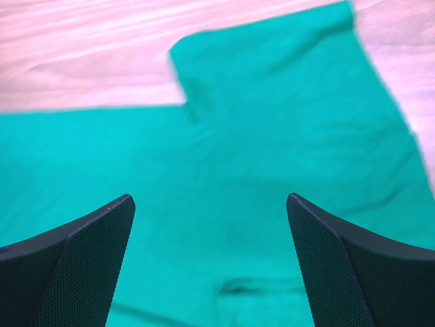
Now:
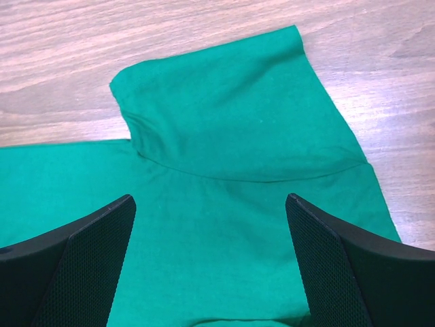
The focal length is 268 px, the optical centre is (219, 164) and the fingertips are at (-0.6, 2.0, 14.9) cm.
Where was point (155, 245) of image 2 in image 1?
[199, 205]
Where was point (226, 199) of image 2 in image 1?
[271, 163]
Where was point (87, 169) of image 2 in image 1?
[140, 131]
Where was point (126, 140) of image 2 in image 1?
[180, 104]
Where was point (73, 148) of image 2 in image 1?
[128, 112]
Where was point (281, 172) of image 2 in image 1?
[325, 138]
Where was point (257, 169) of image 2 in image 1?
[303, 135]
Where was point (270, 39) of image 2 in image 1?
[324, 13]
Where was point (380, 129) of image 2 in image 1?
[424, 100]
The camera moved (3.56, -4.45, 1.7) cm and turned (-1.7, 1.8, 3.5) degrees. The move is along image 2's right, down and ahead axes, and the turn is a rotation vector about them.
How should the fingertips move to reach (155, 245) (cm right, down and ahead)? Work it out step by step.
Same point in image 1: (199, 205)
Lens distortion: small
With the camera's turn undone = (199, 205) rotated by (1.7, -1.8, -3.5) degrees = (193, 198)
Shift in y = 198 − 245 = -47 px
Pixels from centre = 198 − 164 = 34 px
Depth = (focal length × move down − pixels from centre × move ahead) / shift = (268 × (-4.45) − 34 × 1.7) / (-47) = (-1192.6 − 57.8) / (-47) = -1250.4 / (-47) = 26.6 cm
Right of the camera = (x − centre x) × depth / focal length = (155 − 219) × 26.6 / 268 = -6.4 cm
Down from the camera = (y − centre y) × depth / focal length = (245 − 164) × 26.6 / 268 = 8.0 cm
From the fingertips = (right, down, depth) − fingertips = (-6.4, 8.0, 26.6) − (-0.6, 2.0, 14.9) = (-5.8, 6.0, 11.7) cm
If I closed now, would that point be between the fingertips? no
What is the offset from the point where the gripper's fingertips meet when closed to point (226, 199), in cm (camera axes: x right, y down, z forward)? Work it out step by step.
Same point in image 1: (271, 163)
Lens distortion: small
With the camera's turn undone = (271, 163) rotated by (1.7, -1.8, -3.5) degrees = (262, 152)
Shift in y = 152 − 199 = -47 px
Pixels from centre = 152 − 164 = -12 px
Depth = (focal length × move down − pixels from centre × move ahead) / shift = (268 × (-4.45) − (-12) × 1.7) / (-47) = (-1192.6 − (-20.4)) / (-47) = -1172.2 / (-47) = 24.9 cm
Right of the camera = (x − centre x) × depth / focal length = (226 − 219) × 24.9 / 268 = 0.7 cm
Down from the camera = (y − centre y) × depth / focal length = (199 − 164) × 24.9 / 268 = 3.3 cm
From the fingertips = (right, down, depth) − fingertips = (0.7, 3.3, 24.9) − (-0.6, 2.0, 14.9) = (1.3, 1.3, 10.0) cm
If I closed now, would that point be between the fingertips? no
